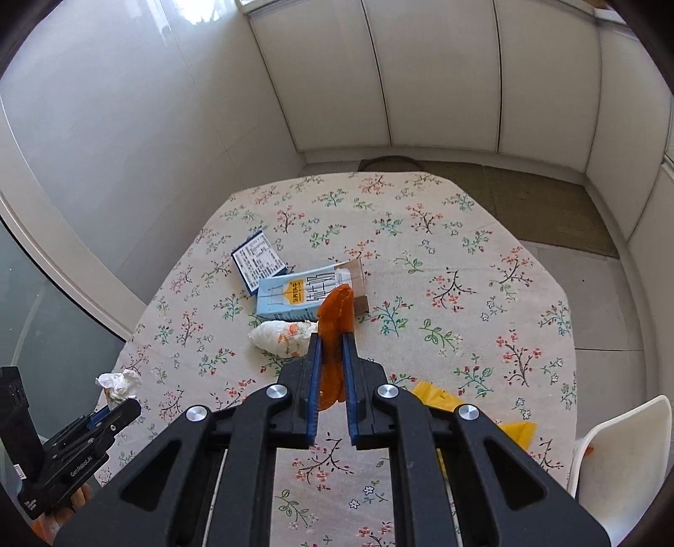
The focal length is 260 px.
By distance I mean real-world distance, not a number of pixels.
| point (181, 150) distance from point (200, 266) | 0.365 m |
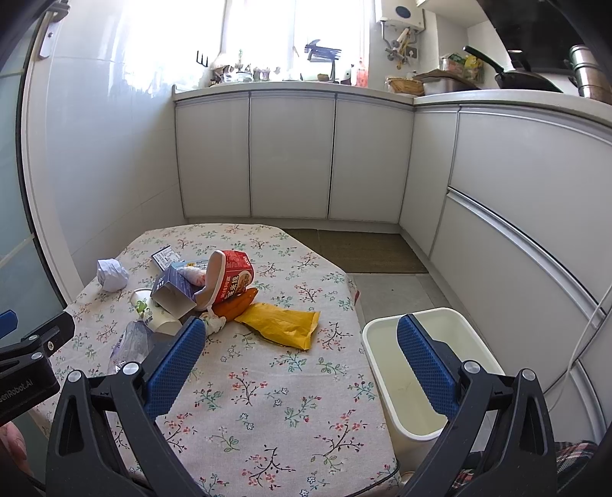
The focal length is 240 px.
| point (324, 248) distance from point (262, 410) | 0.929 m |
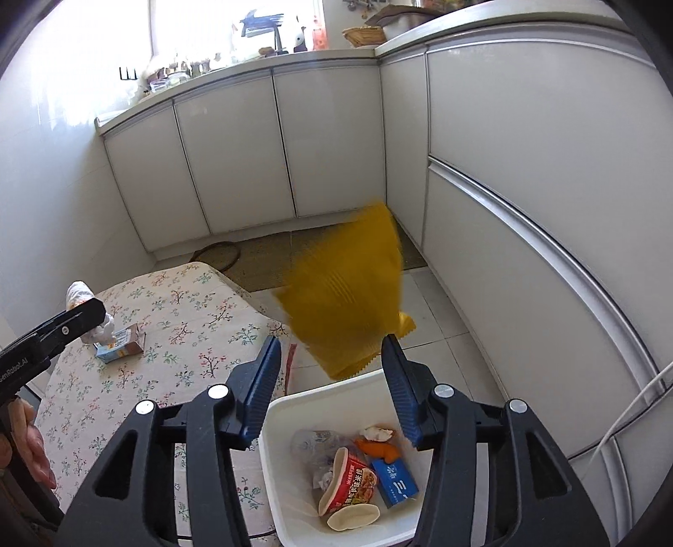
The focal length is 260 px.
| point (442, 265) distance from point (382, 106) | 0.659 m |
